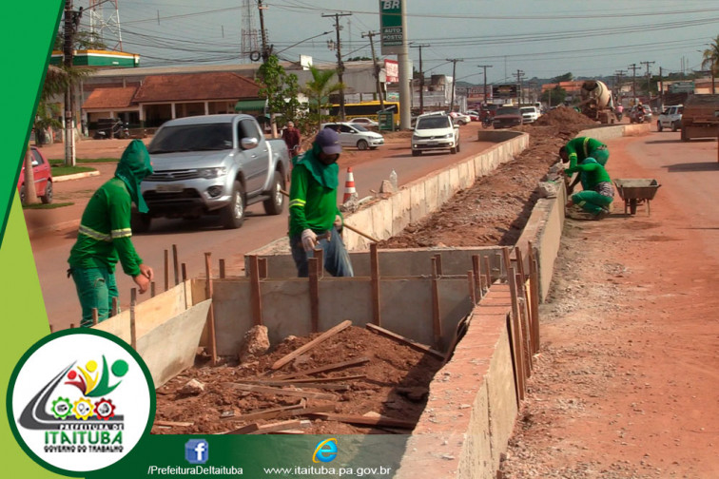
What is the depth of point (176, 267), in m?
8.703
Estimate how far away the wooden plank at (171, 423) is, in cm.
612.5
